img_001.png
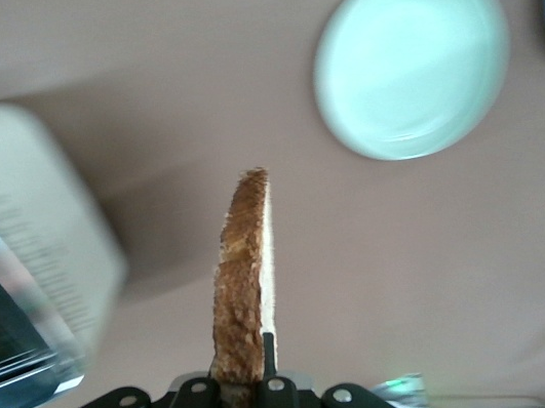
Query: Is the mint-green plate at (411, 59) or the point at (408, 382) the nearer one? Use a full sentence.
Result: In the depth comparison of the mint-green plate at (411, 59) and the point at (408, 382), the closer one is the mint-green plate at (411, 59).
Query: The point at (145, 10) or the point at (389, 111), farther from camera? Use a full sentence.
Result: Of the point at (145, 10) and the point at (389, 111), the more remote from the camera is the point at (389, 111).
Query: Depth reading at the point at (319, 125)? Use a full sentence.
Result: Measured from the camera, the point at (319, 125) is 464 millimetres away.
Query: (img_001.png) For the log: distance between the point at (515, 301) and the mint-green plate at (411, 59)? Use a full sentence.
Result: The Euclidean distance from the point at (515, 301) to the mint-green plate at (411, 59) measures 426 millimetres.
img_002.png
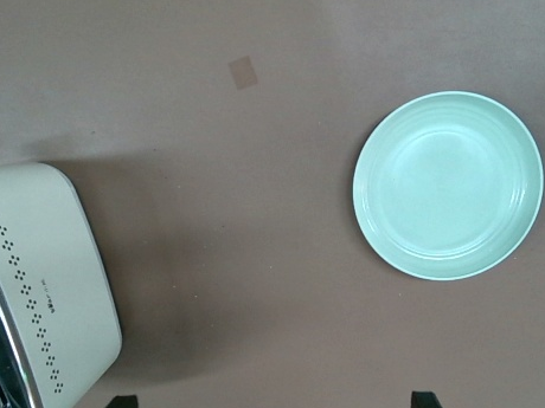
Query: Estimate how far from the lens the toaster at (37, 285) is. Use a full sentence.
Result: The camera sees the toaster at (37, 285) at a depth of 407 millimetres.
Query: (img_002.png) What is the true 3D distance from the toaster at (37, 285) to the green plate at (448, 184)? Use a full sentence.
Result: distance from the toaster at (37, 285) to the green plate at (448, 184) is roughly 411 millimetres
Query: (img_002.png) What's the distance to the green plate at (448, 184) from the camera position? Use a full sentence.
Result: The camera is separated from the green plate at (448, 184) by 486 millimetres.
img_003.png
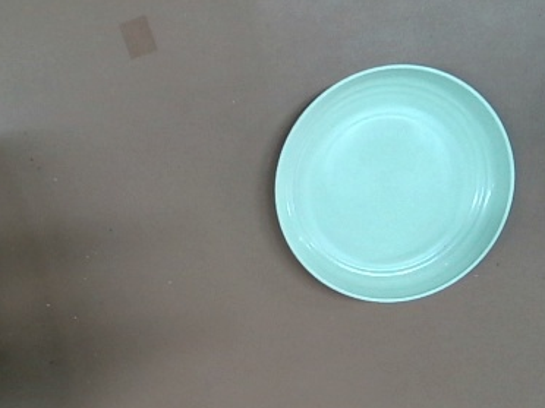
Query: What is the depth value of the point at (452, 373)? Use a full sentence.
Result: In this image, the depth of the point at (452, 373) is roughly 545 millimetres.
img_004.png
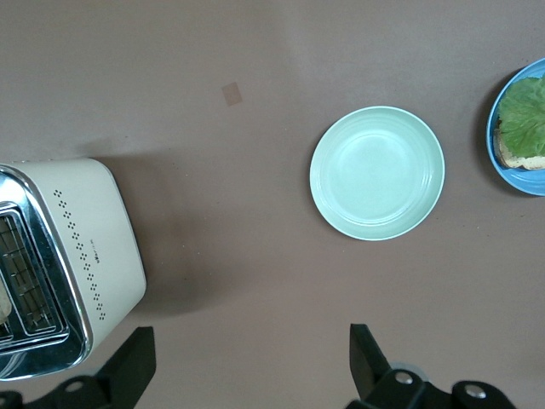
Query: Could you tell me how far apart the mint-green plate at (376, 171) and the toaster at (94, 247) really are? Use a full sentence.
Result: The actual distance between the mint-green plate at (376, 171) and the toaster at (94, 247) is close to 407 millimetres.
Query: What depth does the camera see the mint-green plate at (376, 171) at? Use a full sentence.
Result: The image puts the mint-green plate at (376, 171) at a depth of 503 millimetres.
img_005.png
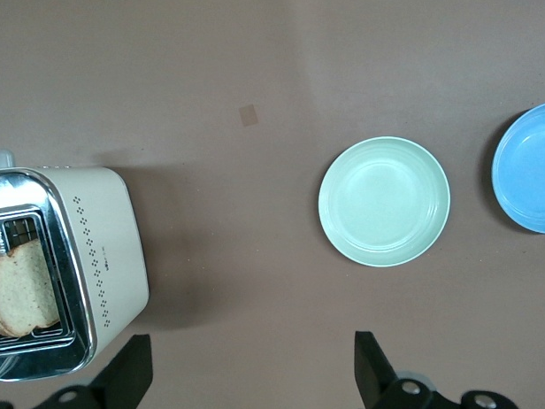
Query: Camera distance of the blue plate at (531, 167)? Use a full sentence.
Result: The range from the camera to the blue plate at (531, 167) is 517 millimetres.
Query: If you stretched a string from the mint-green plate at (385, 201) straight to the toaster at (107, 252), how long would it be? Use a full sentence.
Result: Between the mint-green plate at (385, 201) and the toaster at (107, 252), the distance is 407 millimetres.
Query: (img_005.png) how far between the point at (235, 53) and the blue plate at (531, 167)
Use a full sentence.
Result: The distance of the point at (235, 53) from the blue plate at (531, 167) is about 486 millimetres.
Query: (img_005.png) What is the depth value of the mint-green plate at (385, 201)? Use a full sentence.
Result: Judging by eye, the mint-green plate at (385, 201) is 534 millimetres from the camera.
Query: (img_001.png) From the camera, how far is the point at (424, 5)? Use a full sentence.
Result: The point at (424, 5) sits 418 millimetres from the camera.
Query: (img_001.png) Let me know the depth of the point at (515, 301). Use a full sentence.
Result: The point at (515, 301) lies at roughly 617 millimetres from the camera.
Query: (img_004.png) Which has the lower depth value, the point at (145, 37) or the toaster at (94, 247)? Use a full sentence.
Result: Of the point at (145, 37) and the toaster at (94, 247), the one in front from the camera's view is the toaster at (94, 247).
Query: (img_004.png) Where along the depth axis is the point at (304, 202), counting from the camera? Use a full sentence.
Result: The point at (304, 202) sits 522 millimetres from the camera.
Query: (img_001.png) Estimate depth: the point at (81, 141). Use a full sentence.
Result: The estimated depth of the point at (81, 141) from the camera is 435 millimetres.
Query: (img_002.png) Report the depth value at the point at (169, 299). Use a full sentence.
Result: The point at (169, 299) appears at a camera distance of 543 millimetres.
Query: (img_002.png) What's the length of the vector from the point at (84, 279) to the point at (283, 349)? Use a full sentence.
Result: The distance from the point at (84, 279) to the point at (283, 349) is 234 millimetres.
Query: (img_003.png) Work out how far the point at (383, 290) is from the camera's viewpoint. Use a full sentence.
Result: From the lens, the point at (383, 290) is about 510 millimetres away.
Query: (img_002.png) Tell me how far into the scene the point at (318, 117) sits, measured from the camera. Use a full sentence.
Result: From where the picture was taken, the point at (318, 117) is about 494 millimetres away.
